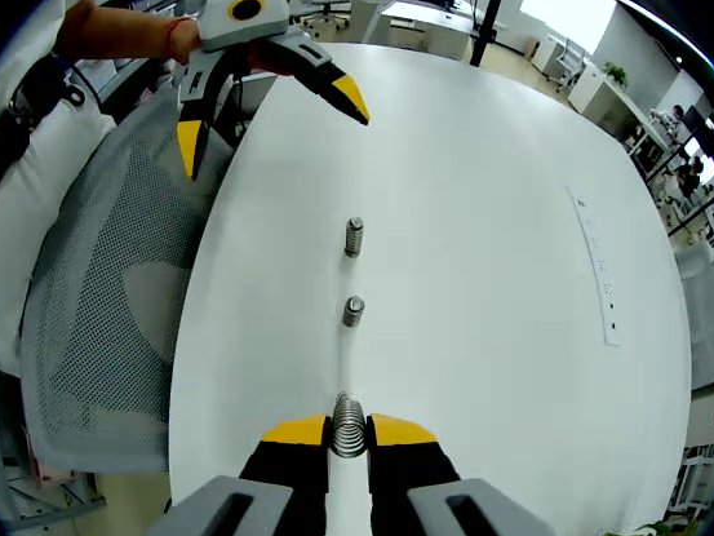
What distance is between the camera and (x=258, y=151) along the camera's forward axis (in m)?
0.349

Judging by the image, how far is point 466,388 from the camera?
0.240m

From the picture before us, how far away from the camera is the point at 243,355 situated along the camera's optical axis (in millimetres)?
239

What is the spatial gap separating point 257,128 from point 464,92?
0.434m

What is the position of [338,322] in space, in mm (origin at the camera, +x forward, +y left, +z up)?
(260, 17, -52)

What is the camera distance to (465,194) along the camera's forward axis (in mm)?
342

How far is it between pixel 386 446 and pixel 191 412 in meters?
0.234

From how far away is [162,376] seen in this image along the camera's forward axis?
0.755 ft

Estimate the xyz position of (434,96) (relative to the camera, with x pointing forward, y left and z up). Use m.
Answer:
(0.449, -0.153, 0.342)

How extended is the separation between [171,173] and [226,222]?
0.349 feet

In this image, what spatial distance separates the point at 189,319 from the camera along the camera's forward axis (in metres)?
0.248

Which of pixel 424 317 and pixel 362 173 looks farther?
pixel 362 173

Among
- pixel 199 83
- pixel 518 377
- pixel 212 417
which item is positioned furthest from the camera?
pixel 518 377

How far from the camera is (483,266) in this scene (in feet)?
0.978

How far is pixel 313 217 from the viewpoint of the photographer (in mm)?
307

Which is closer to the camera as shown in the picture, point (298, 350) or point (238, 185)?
point (298, 350)

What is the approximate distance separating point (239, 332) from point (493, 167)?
420 mm
